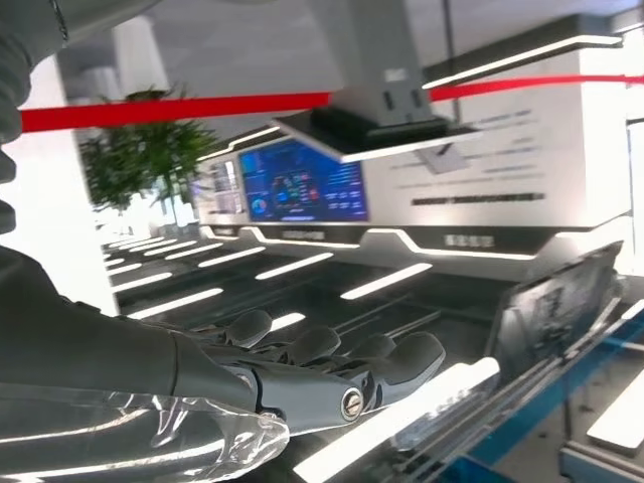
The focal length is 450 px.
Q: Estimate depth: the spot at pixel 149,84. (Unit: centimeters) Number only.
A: 255
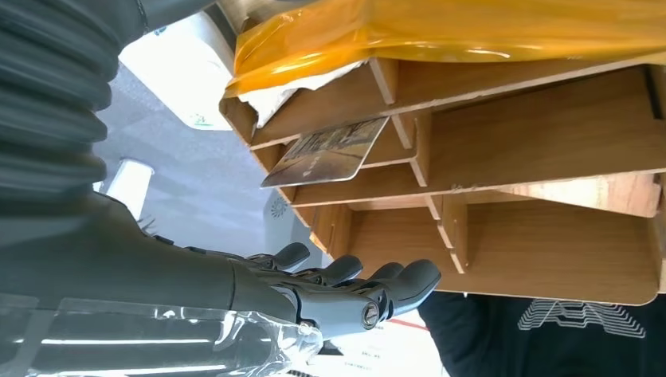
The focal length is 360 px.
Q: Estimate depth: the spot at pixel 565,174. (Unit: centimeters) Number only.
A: 15
